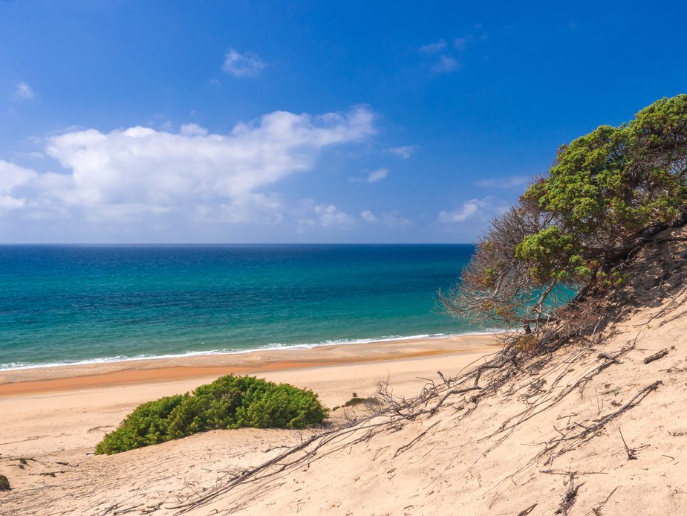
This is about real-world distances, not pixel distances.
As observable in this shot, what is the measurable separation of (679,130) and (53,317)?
40.8m

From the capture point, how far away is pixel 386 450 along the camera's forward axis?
635 cm

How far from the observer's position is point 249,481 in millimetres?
6942

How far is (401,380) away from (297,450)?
1085 cm

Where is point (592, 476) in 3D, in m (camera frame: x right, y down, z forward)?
(2.28, 2.00, 3.95)

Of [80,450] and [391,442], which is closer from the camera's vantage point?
[391,442]

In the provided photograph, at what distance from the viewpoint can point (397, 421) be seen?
7.11 m

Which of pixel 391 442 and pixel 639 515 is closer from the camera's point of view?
pixel 639 515

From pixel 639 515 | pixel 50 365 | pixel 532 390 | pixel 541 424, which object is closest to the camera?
pixel 639 515

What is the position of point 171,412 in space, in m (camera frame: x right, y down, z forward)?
(-4.29, 3.87, 11.15)

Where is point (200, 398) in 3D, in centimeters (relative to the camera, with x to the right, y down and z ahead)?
(-363, 358, 1133)

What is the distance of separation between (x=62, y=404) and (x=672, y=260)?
1992 cm

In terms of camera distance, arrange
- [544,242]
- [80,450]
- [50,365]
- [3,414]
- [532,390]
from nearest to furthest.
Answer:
[532,390] → [544,242] → [80,450] → [3,414] → [50,365]

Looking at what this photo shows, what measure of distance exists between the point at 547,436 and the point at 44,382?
22.8 meters

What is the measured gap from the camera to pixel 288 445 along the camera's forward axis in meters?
8.70

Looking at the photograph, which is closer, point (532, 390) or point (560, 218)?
point (532, 390)

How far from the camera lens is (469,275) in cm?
964

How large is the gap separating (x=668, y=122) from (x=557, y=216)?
102 inches

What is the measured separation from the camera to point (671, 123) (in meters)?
7.80

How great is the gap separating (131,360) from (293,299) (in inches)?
867

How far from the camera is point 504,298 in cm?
868

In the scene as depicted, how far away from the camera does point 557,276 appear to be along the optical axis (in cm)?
750

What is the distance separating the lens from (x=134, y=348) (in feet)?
87.7
